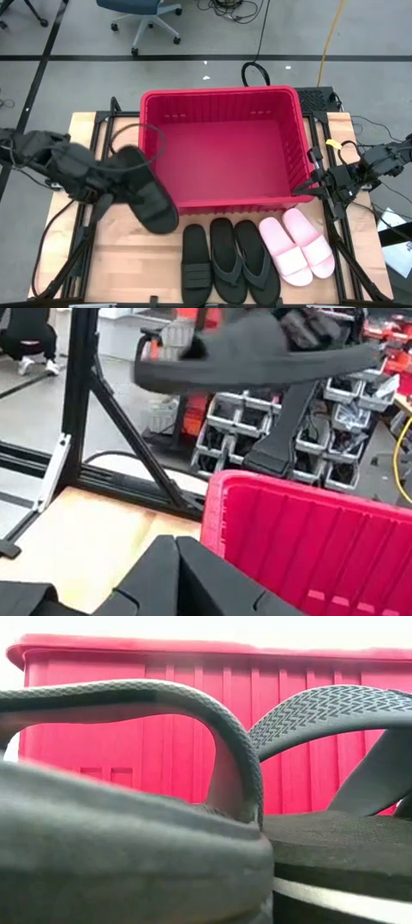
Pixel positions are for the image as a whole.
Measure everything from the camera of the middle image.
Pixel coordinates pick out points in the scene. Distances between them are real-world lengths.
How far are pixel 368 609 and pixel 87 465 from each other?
54.5cm

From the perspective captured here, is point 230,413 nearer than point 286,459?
No

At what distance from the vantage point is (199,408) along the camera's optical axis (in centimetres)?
277.1

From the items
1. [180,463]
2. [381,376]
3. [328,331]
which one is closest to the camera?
[328,331]

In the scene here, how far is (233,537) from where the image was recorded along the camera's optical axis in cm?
57.7

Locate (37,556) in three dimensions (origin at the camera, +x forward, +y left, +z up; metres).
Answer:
(0.619, 0.251, -0.142)

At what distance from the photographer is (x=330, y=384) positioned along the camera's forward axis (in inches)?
88.11

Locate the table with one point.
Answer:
[81,546]

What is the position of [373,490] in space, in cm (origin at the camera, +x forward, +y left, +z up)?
(281.9, -97.5, -17.4)

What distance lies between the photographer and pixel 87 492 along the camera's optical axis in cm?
81.3

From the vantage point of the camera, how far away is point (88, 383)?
2.437 feet

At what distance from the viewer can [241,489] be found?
1.805 ft

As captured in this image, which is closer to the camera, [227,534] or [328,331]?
[328,331]

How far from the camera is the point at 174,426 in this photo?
2.862 metres

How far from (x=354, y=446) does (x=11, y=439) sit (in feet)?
6.196

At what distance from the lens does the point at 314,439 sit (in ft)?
7.835

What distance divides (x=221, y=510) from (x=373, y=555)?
8.80 inches

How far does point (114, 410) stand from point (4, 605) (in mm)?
394
